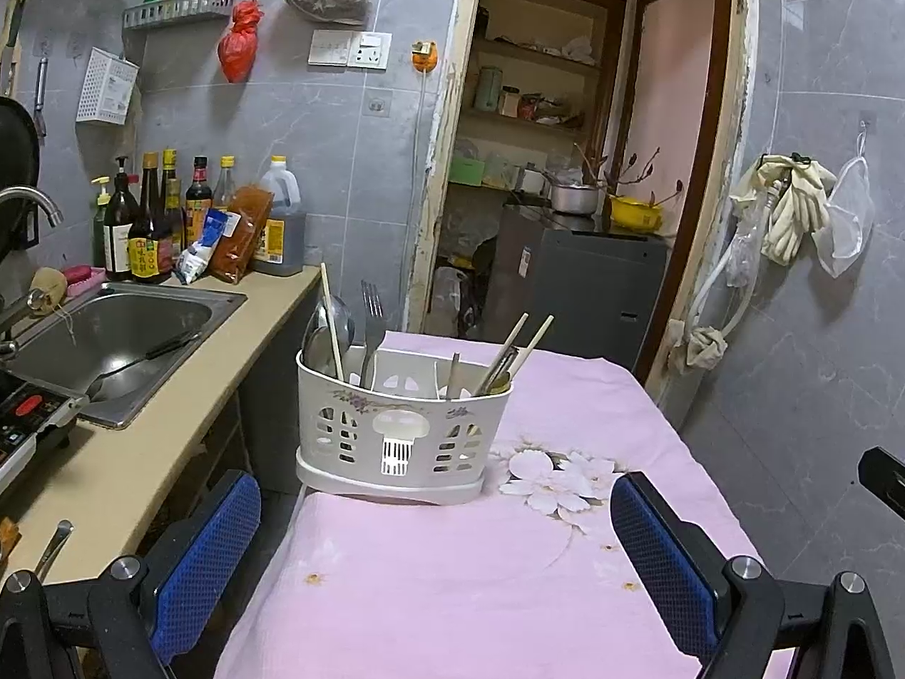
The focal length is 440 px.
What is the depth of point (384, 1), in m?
0.707
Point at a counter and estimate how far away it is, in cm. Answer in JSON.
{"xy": [158, 447], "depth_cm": 38.6}
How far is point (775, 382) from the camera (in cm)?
79.5
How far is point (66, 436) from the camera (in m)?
0.338
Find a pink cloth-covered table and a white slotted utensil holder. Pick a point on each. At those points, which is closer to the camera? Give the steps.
Pink cloth-covered table: at (479, 604), depth ≈ 30.6 cm
White slotted utensil holder: at (401, 426), depth ≈ 35.8 cm
Compare the depths: 30.6 < 35.8
Answer: pink cloth-covered table
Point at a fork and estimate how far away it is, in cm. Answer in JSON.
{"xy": [372, 312], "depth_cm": 39.7}
